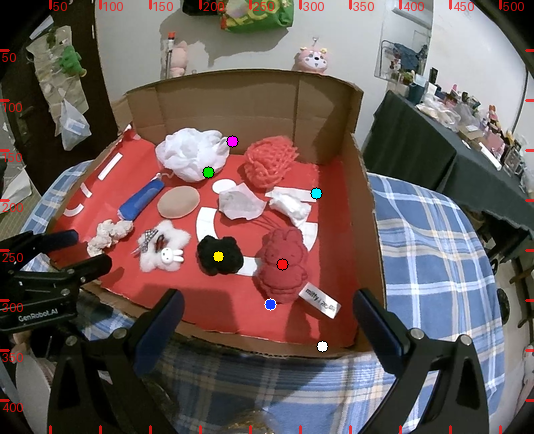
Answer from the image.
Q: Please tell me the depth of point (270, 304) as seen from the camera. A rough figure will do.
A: Approximately 7 inches
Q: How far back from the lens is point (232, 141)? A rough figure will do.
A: Approximately 11 inches
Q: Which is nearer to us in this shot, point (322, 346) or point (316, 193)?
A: Point (322, 346)
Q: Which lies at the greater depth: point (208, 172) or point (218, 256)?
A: Point (208, 172)
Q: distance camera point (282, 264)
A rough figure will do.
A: Approximately 6 inches
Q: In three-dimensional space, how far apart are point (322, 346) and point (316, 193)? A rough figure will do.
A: Approximately 7 inches
